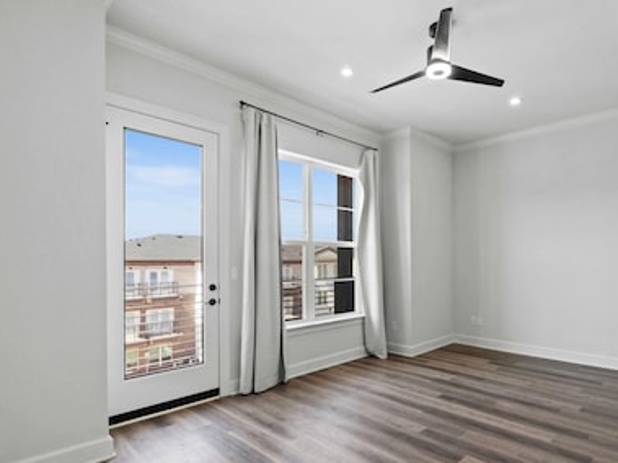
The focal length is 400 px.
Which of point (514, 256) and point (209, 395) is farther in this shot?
point (514, 256)

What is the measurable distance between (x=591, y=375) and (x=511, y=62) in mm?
3301

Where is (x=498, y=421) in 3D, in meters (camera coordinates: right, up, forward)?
(1.47, -1.47, 2.87)

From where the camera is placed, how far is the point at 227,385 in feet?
12.4

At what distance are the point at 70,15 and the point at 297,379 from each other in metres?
3.51

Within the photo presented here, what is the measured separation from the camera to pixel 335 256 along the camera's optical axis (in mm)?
5033

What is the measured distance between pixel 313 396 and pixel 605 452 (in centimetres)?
229

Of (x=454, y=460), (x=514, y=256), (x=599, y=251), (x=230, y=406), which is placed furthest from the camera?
(x=514, y=256)

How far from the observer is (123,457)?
8.89 feet

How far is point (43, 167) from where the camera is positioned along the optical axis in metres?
2.55

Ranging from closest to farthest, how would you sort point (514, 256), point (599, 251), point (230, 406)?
point (230, 406)
point (599, 251)
point (514, 256)

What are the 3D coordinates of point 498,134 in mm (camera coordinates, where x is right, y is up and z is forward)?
(2607, 1326, 5133)

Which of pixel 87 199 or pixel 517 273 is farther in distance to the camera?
pixel 517 273

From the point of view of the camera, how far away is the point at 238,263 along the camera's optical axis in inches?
155

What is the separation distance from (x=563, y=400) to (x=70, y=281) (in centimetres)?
388

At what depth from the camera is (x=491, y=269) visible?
5.21m

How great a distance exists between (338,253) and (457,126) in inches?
88.1

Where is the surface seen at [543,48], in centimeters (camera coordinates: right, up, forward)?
(191, 148, 299)

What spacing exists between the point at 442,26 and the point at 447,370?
3.41m

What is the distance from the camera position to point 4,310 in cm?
242

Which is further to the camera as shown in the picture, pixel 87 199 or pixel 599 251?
pixel 599 251

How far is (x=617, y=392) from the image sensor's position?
3.33m

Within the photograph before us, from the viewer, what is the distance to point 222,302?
379cm
